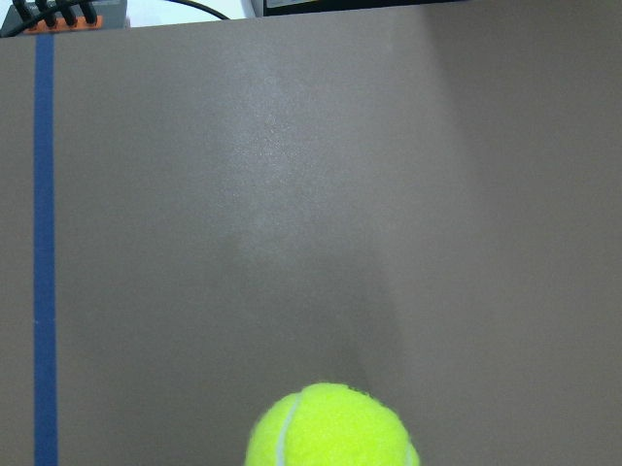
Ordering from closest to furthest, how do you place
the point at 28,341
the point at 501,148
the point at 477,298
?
the point at 28,341 → the point at 477,298 → the point at 501,148

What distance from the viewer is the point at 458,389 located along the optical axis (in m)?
0.226

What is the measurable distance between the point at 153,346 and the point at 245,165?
0.350ft

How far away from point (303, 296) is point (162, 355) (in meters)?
0.075

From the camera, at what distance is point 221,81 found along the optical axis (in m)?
0.266

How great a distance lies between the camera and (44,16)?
333 millimetres

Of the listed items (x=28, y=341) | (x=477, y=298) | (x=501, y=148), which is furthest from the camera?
(x=501, y=148)

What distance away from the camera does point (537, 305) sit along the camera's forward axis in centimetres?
24.4

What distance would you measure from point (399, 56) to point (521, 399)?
8.30 inches

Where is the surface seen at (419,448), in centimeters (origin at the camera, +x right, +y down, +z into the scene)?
(5.2, 10.5, 21.6)

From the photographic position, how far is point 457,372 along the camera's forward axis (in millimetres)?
229

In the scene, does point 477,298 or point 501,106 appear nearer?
point 477,298

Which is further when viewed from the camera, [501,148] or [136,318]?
[501,148]

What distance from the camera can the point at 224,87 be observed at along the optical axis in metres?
0.265

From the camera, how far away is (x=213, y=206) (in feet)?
0.796

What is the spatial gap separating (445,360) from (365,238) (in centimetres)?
7.5

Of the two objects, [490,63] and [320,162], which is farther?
[490,63]

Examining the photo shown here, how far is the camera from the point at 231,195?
0.806 ft

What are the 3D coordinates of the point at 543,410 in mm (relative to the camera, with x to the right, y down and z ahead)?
(118, 91, 227)

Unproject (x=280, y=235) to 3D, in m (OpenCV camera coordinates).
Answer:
(-0.017, 0.002, 0.242)

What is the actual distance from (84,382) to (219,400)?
64mm

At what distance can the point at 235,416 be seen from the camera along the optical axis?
213 millimetres

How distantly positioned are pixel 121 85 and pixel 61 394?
0.168 m
